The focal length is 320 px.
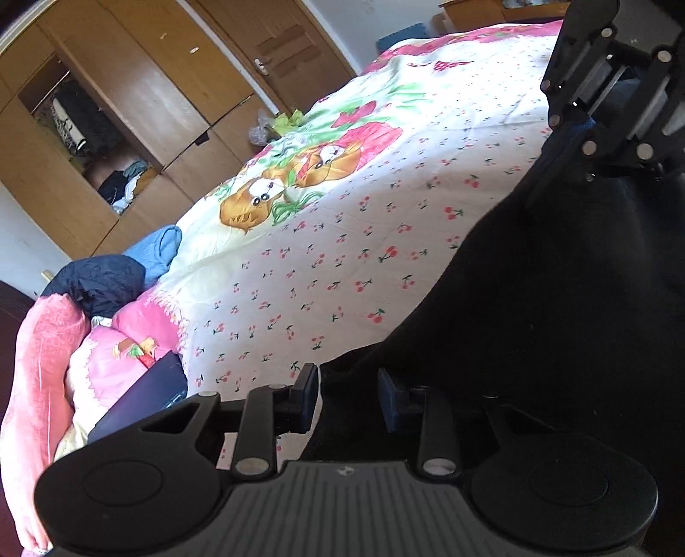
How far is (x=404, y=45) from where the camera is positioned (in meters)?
1.09

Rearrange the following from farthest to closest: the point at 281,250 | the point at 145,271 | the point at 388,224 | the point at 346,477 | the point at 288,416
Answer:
the point at 145,271, the point at 281,250, the point at 388,224, the point at 288,416, the point at 346,477

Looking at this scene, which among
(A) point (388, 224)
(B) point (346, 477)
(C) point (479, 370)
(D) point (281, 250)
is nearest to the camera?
(B) point (346, 477)

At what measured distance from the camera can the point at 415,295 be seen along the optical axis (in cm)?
21.8

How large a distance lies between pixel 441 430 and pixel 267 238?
367 mm

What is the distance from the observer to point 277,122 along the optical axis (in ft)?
5.70

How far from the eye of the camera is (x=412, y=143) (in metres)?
0.40

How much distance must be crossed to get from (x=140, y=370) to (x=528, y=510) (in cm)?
55.5

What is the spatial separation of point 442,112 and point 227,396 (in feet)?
1.57

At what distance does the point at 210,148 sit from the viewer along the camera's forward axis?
177.0 centimetres

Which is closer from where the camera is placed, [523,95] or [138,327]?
[523,95]

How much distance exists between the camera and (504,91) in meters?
0.36

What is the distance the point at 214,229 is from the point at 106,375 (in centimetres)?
35.8

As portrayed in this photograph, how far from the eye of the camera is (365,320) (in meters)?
0.23

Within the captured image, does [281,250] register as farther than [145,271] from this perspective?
No

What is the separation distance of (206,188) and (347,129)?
1612 millimetres

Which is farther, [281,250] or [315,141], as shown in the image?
[315,141]

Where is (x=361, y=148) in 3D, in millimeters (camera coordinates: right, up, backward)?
(29, 239, -472)

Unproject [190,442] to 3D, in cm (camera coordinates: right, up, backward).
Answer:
(-3.6, -3.4, -6.3)

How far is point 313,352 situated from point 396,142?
36.0 centimetres

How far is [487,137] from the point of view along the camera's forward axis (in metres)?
0.29

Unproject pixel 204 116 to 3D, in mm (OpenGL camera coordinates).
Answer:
(-898, 1158, -1656)

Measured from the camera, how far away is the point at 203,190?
6.075 feet
